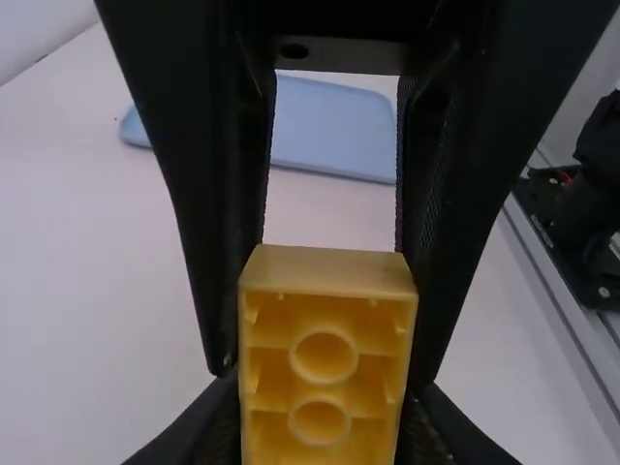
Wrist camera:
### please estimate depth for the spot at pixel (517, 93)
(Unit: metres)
0.051m.

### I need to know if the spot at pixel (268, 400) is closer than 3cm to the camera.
Nope.

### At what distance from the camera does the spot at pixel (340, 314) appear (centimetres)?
6.8cm.

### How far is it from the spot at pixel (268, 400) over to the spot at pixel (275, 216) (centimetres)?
34.7cm.

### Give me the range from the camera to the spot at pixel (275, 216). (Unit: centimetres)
41.5cm.

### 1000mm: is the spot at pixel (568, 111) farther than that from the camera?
Nope.

